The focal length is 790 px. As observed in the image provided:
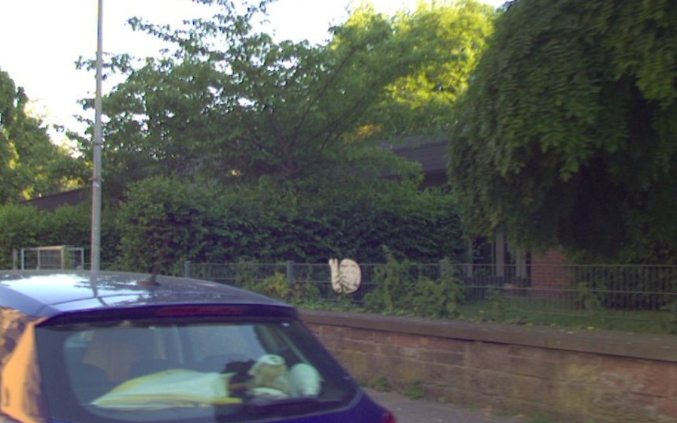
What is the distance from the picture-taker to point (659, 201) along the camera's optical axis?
9.45 m

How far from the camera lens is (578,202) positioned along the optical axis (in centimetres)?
855

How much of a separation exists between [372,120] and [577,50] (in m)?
8.60

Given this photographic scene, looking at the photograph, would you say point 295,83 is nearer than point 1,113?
Yes

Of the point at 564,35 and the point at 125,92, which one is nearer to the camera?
the point at 564,35

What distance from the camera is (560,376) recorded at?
6.08 m

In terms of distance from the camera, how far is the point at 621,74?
6.00m

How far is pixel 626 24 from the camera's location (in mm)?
5770

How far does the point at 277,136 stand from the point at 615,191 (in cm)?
630

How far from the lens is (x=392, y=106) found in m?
17.3

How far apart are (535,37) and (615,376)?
2377mm

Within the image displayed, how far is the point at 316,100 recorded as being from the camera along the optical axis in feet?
53.6

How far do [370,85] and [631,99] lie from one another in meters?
7.94

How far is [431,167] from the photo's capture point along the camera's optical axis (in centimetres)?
2019

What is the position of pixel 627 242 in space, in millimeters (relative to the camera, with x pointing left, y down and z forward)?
(-3614, 409, 10813)

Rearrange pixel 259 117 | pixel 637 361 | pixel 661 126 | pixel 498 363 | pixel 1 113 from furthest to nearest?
pixel 1 113
pixel 259 117
pixel 661 126
pixel 498 363
pixel 637 361

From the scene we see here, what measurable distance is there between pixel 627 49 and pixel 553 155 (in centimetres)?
144

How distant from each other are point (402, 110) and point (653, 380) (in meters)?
9.15

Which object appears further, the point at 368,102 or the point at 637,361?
the point at 368,102

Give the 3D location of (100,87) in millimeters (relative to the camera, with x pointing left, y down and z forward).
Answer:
(3833, -1955, 12320)

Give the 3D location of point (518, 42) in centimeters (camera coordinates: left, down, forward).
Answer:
(-124, -116, 597)

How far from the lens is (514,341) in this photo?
6.43m

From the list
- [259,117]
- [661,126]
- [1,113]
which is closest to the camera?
[661,126]
